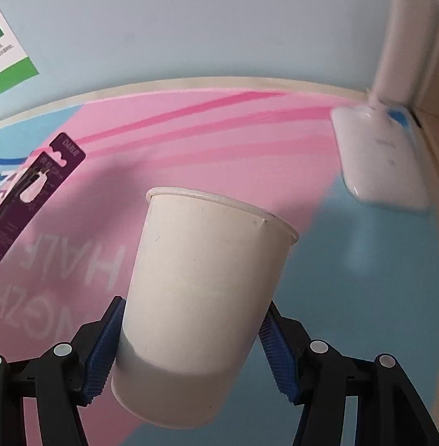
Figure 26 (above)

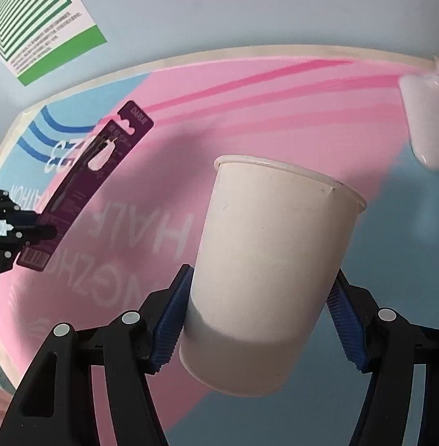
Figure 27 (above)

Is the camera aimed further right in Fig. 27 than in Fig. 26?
no
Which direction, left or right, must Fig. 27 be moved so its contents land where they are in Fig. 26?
left
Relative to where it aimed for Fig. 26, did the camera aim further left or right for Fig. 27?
left
